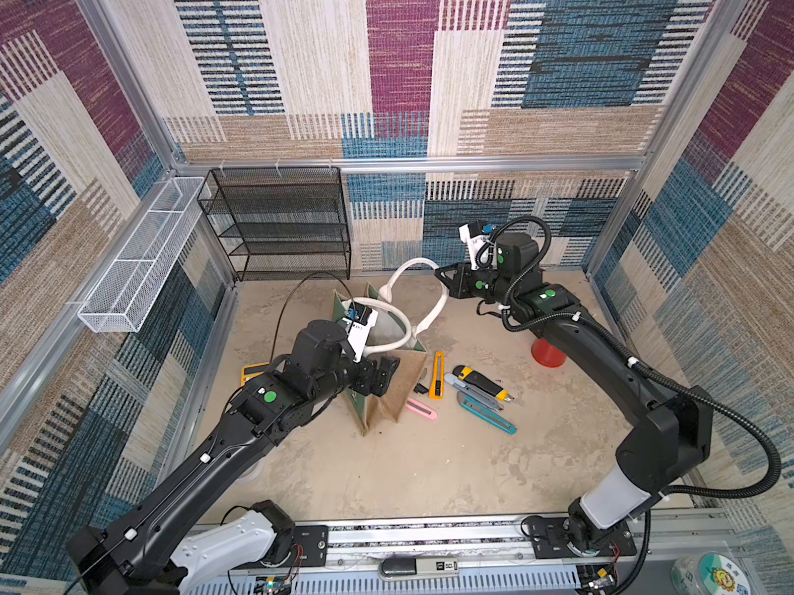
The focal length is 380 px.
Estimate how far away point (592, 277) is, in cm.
126.5
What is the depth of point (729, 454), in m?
0.765
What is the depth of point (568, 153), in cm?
96.4
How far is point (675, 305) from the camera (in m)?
0.902
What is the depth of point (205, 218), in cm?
89.7
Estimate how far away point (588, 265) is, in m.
1.242
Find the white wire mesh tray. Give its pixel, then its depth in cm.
(182, 199), 93.7 cm
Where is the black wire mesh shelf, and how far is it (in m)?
(270, 222), 1.114 m
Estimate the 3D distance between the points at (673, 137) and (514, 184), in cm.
36.8
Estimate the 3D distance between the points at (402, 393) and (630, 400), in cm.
47.2
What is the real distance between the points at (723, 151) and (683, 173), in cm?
11.1
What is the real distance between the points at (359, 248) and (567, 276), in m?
0.688
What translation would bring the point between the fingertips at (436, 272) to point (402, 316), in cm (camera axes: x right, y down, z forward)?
-7.3, 9.4, 1.7
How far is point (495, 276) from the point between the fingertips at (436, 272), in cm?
15.1
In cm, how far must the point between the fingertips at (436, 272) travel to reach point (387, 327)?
17.5
